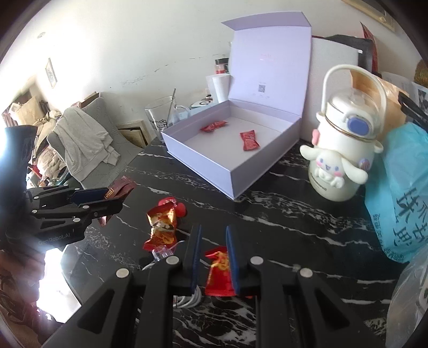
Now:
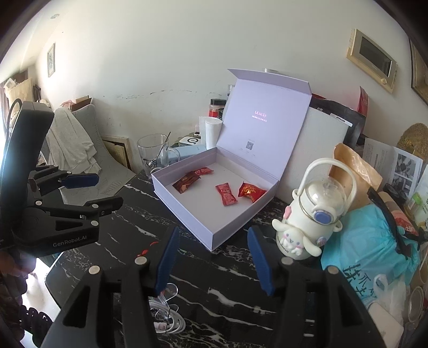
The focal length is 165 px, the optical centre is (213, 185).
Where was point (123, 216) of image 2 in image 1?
[135, 181]
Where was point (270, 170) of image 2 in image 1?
[289, 108]
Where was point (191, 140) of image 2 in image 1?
[203, 102]
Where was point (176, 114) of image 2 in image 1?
[185, 84]
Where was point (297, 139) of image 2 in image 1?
[309, 70]
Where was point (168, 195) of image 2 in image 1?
[181, 147]
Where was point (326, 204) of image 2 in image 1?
[357, 109]
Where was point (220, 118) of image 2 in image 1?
[227, 72]
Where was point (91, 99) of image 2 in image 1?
[99, 93]
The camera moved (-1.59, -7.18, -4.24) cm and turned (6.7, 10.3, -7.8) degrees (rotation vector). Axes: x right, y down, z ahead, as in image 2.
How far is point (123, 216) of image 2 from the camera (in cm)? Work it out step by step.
Match in image 1: (135, 181)
Lens distortion: too large to triangulate
Depth ≈ 34.3 cm
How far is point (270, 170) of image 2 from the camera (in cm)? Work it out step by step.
Match in image 1: (289, 108)
Lens distortion: too large to triangulate
Depth ≈ 38.7 cm
